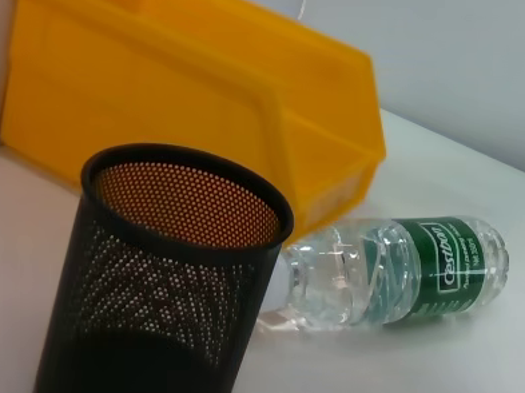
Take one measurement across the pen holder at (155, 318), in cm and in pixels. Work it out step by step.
Actual size ~ 7.6 cm
Opposite edges: (58, 286), (253, 329)
Apparent size = sqrt((253 - 58)**2 + (329 - 286)**2) = 200 px
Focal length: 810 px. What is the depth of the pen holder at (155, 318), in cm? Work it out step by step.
Depth = focal length * actual size / apparent size = 810 * 7.6 / 200 = 30.8 cm
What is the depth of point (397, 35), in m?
0.85
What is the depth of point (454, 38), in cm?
83.8
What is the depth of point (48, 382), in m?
0.32
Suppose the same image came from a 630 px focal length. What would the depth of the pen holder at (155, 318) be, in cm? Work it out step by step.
Depth = focal length * actual size / apparent size = 630 * 7.6 / 200 = 23.9 cm
